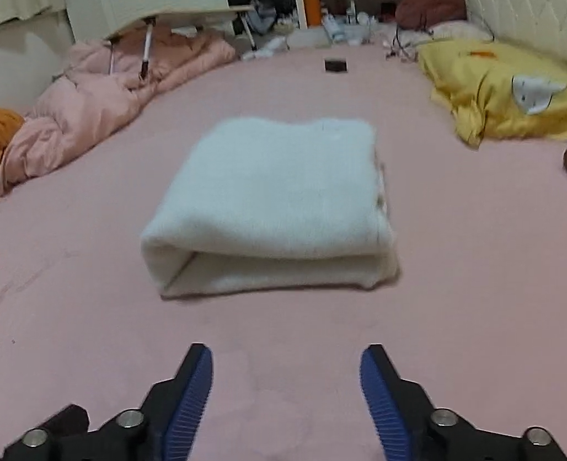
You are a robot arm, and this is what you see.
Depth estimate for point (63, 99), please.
Around 73.9 centimetres

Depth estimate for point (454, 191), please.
Around 36.3 centimetres

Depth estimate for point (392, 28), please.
Around 119.6 centimetres

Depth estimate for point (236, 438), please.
Around 18.1 centimetres

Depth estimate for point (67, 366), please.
Around 23.8 centimetres

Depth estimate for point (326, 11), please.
Around 146.3 centimetres

